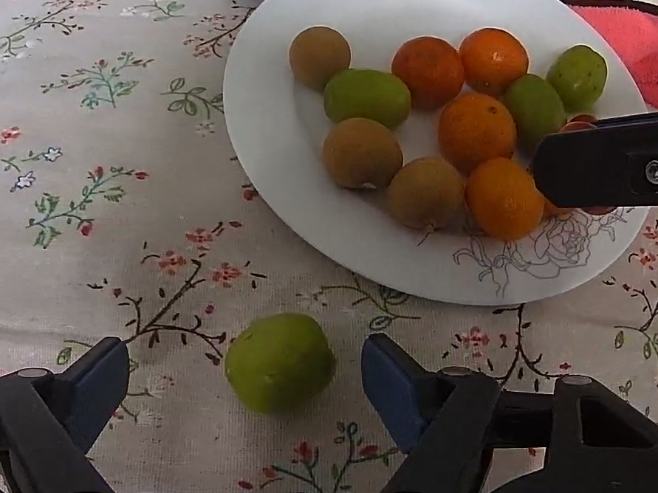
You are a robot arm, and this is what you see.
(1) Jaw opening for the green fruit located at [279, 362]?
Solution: About 3.1cm
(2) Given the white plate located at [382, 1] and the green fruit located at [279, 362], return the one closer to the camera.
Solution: The green fruit
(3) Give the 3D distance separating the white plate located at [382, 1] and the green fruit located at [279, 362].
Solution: About 20.1cm
